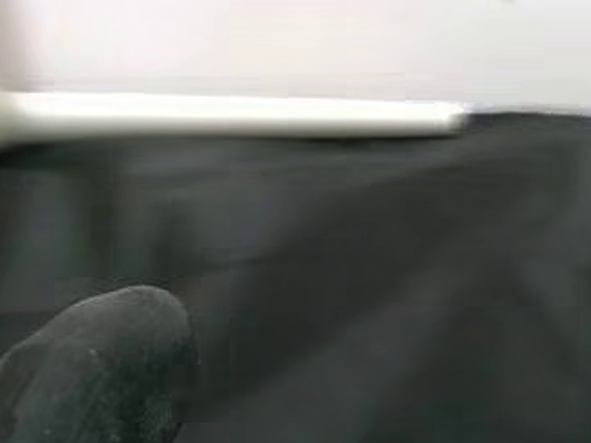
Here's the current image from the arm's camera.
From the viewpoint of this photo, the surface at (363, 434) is 25.4 cm away.
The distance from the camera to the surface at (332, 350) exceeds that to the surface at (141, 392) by 22.6 cm.
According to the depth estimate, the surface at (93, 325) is 8.0 cm from the camera.
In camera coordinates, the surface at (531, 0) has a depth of 67.8 cm.
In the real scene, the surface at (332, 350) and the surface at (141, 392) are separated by 23.1 cm, point to point.
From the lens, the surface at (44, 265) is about 38.1 cm away.
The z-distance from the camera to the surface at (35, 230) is 42.3 cm.
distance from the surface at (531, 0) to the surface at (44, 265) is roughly 50.4 cm
